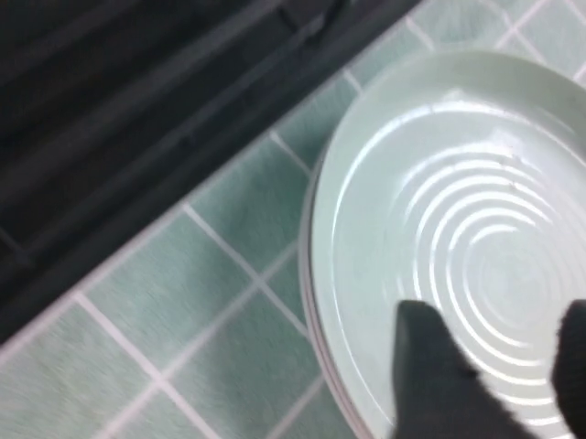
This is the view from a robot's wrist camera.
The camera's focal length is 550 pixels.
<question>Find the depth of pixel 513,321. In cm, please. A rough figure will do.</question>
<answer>~22 centimetres.</answer>
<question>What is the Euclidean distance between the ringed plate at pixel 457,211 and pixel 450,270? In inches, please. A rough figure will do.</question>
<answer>~1 inch.</answer>
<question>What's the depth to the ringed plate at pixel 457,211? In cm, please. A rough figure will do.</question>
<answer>~22 centimetres.</answer>
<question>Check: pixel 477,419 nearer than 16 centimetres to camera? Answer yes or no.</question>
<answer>Yes.</answer>
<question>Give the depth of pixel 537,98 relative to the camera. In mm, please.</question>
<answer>~241 millimetres.</answer>
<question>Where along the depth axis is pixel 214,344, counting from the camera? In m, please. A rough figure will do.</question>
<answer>~0.19 metres.</answer>
